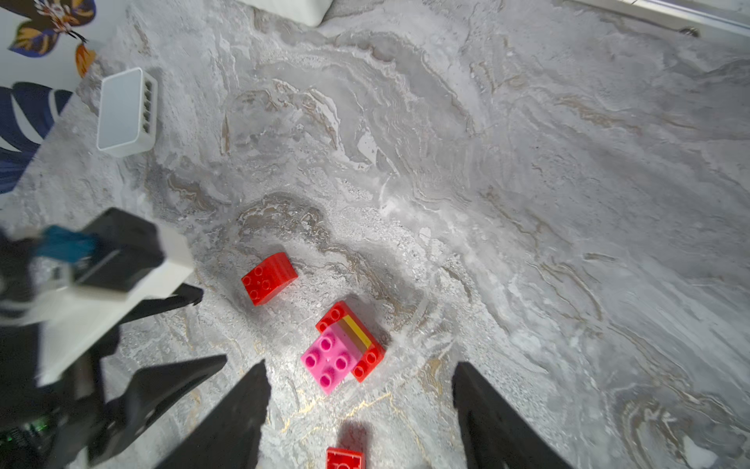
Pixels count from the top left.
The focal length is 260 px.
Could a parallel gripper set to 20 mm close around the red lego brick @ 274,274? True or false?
False.
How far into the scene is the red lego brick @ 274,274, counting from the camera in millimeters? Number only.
268
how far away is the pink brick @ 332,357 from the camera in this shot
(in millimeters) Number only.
189
